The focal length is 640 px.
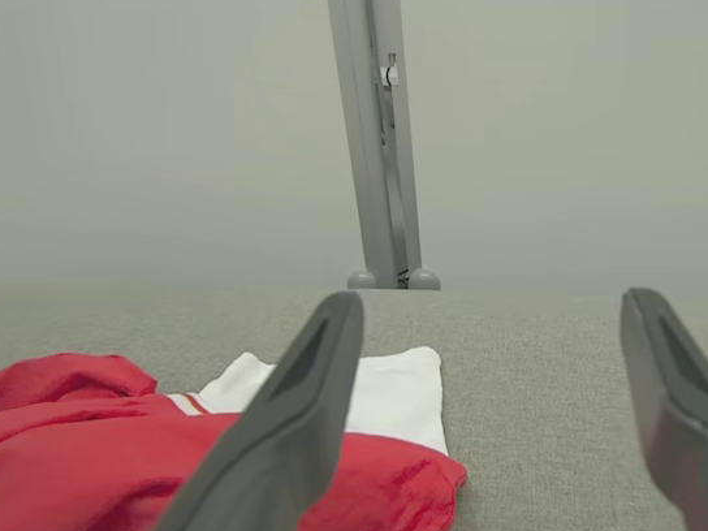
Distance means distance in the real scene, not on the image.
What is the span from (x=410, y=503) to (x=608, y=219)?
20.73 inches

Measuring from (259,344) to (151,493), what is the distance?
187 mm

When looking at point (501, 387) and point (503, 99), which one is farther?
point (503, 99)

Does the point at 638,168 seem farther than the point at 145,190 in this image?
No

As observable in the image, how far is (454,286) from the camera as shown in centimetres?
78.4

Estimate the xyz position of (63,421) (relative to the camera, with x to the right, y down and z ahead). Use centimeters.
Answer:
(-12.2, 6.7, 30.5)

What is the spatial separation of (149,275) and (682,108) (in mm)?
685

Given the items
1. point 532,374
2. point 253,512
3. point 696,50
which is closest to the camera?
point 253,512

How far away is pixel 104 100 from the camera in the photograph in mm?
813

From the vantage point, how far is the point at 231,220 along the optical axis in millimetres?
832

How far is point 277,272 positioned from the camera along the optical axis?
0.839m

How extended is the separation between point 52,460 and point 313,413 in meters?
0.203

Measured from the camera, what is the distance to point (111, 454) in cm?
25.3

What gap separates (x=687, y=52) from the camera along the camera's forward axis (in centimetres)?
58.4

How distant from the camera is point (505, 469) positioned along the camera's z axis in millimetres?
297

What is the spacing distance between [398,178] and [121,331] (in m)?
0.371

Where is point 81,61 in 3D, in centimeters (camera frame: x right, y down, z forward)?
(-30.6, -23.4, 80.0)

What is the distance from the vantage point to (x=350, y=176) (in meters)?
0.760

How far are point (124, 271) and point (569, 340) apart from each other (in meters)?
0.667

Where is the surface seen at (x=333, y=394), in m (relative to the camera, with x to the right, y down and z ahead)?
(-0.002, 0.017, 0.089)

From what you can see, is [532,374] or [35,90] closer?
[532,374]

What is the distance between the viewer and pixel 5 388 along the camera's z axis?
1.194ft

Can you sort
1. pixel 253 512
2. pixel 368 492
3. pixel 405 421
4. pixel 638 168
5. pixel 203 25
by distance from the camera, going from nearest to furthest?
1. pixel 253 512
2. pixel 368 492
3. pixel 405 421
4. pixel 638 168
5. pixel 203 25
